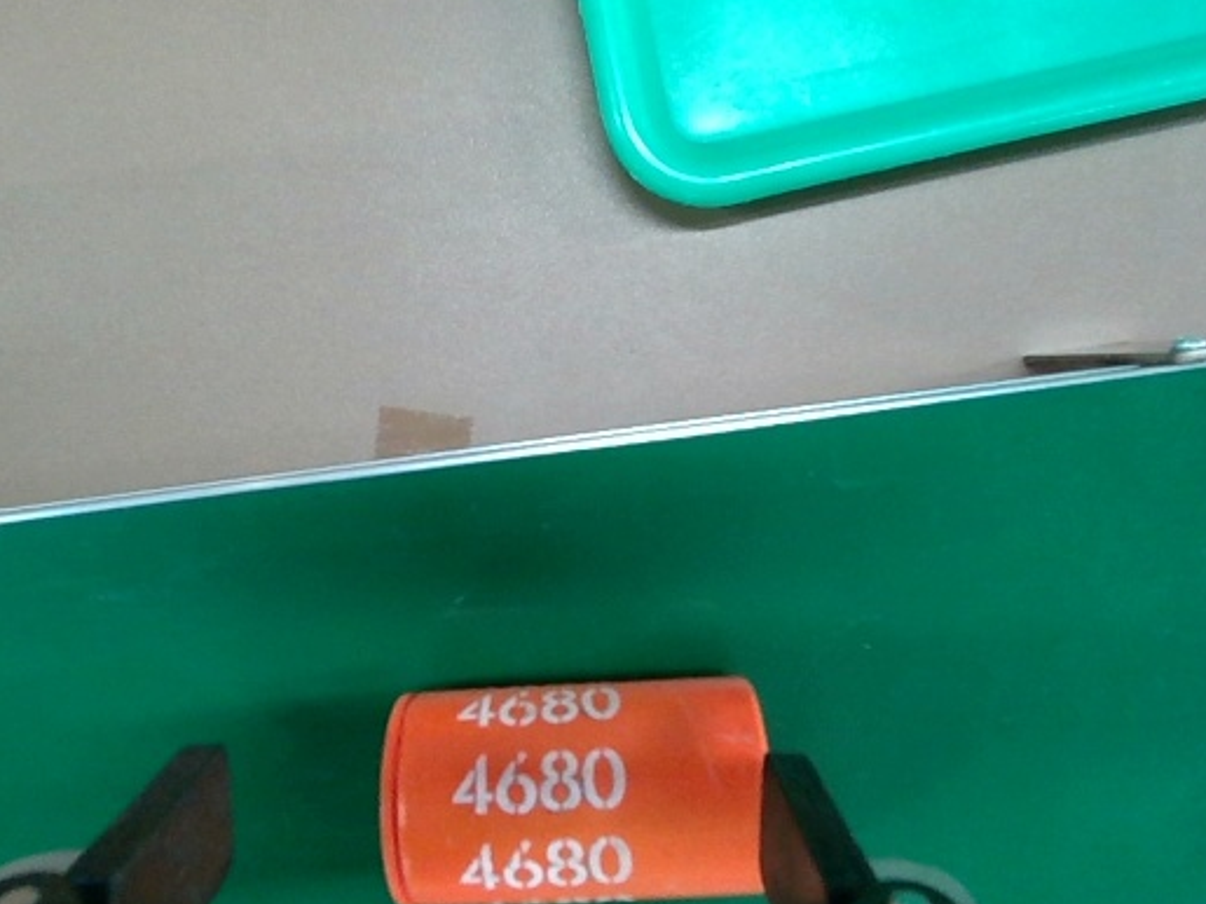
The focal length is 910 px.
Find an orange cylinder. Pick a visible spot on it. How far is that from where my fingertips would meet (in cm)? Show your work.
Where the fingertips would meet: pixel (503, 776), depth ≈ 16.4 cm
Orange cylinder: pixel (539, 792), depth ≈ 17.8 cm
Ahead = object depth - fingertip depth = 17.8 - 16.4 = 1.4 cm
Right of the fingertips ≈ 0.6 cm
Down from the fingertips ≈ 0.9 cm
Distance = √(ahead² + right² + down²) = √(1.4² + 0.6² + 0.9²) = 1.8 cm
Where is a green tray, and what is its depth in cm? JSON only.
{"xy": [795, 33], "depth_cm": 26.7}
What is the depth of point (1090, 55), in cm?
26.7
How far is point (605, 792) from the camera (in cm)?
17.8
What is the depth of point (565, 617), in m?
0.218
